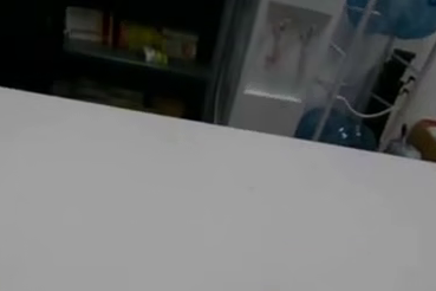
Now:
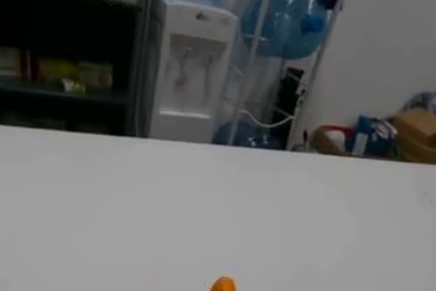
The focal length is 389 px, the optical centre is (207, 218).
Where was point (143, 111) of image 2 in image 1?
[226, 89]
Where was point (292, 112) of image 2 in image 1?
[392, 102]
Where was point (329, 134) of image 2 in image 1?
[431, 130]
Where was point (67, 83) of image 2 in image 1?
[149, 52]
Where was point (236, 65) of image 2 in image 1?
[338, 43]
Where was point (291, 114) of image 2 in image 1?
[391, 103]
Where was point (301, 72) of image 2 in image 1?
[412, 56]
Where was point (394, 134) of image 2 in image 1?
out of view
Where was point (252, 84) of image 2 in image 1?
[349, 66]
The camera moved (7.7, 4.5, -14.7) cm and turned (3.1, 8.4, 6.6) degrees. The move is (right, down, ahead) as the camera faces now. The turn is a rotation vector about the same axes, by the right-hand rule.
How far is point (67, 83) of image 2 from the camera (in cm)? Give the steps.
Same point in image 1: (149, 52)
Lens distortion: small
Without the rotation = (149, 52) rotated by (-3.1, -8.4, -6.6) degrees = (73, 82)
Disparity in x = 73 - 67 = 6 px, too small to triangulate
Estimated depth ~ 159.1 cm
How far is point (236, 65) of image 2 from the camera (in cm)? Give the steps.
Same point in image 1: (338, 43)
Lens distortion: small
Without the rotation = (338, 43) rotated by (-3.1, -8.4, -6.6) degrees = (257, 63)
Disparity in x = 257 - 236 = 21 px
Pixels from centre = 257 - 207 = 50 px
Depth = (focal length * move right - pixels from centre * move ahead) / disparity = (389 * 7.7 - 50 * (-14.7)) / 21 = (2995.3 - (-735)) / 21 = 3730.3 / 21 = 177.6 cm
